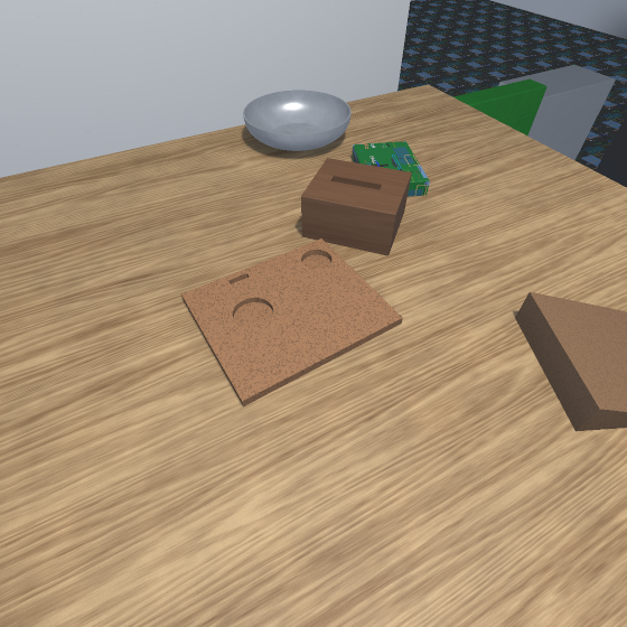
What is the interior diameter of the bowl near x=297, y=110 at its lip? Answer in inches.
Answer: 6.0
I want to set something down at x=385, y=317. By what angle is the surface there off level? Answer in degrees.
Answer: 1
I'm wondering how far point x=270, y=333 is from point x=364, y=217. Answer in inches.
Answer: 6.2
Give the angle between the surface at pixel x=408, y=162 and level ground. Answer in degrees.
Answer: 0
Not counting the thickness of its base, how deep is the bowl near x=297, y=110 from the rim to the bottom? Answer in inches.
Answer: 1.5
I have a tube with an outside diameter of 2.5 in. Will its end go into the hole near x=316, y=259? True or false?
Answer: False.
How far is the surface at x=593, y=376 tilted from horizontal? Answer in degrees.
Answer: 18
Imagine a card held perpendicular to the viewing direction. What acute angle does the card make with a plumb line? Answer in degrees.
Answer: 48
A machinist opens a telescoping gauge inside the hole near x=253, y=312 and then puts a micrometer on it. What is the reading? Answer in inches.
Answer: 1.5
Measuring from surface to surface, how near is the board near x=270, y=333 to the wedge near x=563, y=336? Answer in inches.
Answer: 4.2
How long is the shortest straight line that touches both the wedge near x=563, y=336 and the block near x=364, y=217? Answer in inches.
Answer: 5.5
